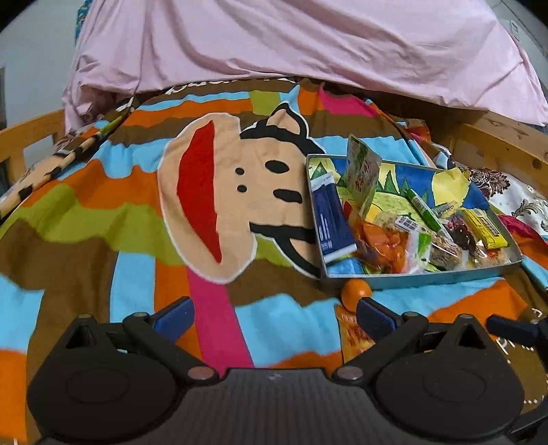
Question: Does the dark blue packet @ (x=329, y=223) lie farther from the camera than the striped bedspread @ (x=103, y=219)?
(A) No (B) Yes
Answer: (B)

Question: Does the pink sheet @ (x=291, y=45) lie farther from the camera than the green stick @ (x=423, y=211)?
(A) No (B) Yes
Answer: (B)

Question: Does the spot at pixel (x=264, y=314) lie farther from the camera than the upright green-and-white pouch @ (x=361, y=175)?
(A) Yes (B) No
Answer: (B)

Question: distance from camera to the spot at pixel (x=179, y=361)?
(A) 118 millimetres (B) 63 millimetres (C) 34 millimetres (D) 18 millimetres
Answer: (B)

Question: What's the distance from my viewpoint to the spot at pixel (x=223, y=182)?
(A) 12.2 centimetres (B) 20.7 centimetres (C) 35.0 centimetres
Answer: (C)

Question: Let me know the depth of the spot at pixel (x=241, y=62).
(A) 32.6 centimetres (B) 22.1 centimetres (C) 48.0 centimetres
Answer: (C)

